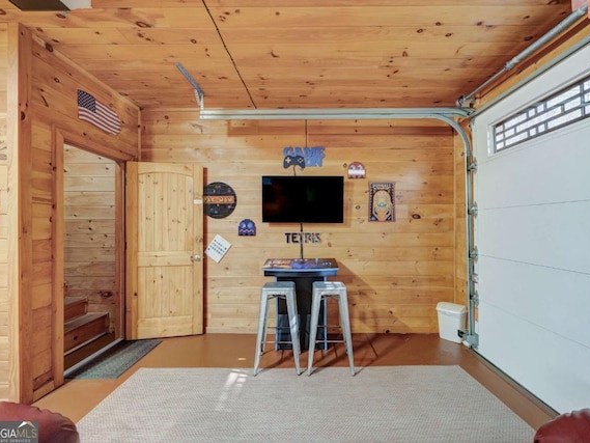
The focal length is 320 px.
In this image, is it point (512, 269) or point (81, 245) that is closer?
point (512, 269)

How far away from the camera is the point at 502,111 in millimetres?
2837

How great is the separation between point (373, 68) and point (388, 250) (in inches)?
82.1

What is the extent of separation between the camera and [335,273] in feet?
10.5

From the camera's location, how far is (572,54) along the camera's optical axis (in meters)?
2.03

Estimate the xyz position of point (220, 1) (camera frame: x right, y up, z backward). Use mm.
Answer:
(-472, 1397, -2034)

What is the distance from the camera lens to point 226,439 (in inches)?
79.5

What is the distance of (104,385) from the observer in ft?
9.00

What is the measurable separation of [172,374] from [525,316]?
3.06 metres

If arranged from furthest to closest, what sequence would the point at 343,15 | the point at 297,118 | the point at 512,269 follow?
the point at 297,118 > the point at 512,269 > the point at 343,15

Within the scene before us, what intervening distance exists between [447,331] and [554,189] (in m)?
2.05

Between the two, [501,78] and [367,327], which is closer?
[501,78]

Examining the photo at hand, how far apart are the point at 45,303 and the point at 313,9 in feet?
9.71

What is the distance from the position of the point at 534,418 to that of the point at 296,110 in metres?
3.39

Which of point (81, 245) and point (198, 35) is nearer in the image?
point (198, 35)

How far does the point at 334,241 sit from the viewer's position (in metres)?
3.92

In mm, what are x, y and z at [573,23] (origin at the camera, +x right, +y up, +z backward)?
(1824, 1294, -2024)

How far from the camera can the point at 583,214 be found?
1.96 metres

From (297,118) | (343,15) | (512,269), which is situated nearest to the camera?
(343,15)

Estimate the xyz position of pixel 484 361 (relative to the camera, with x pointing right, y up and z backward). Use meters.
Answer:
(1.87, -1.37, -3.07)

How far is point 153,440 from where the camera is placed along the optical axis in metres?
2.04

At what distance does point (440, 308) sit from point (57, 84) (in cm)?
436

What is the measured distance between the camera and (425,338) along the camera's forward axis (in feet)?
12.1
